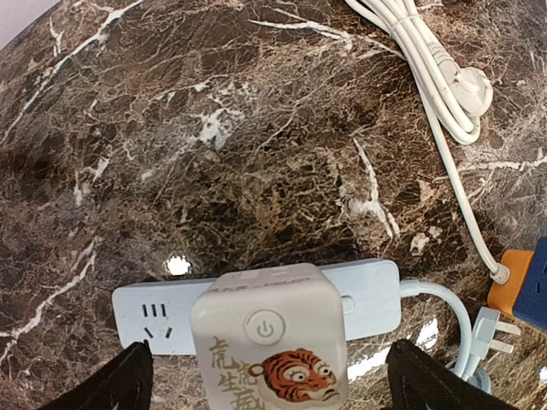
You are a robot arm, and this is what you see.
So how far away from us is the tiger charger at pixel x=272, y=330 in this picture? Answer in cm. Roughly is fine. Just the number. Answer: 10
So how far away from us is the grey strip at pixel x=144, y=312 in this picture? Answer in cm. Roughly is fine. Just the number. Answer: 16
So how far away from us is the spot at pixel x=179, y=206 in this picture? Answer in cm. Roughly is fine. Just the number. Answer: 19
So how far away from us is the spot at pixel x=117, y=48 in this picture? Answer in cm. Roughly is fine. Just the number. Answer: 20
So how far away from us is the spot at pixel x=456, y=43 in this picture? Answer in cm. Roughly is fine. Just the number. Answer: 19
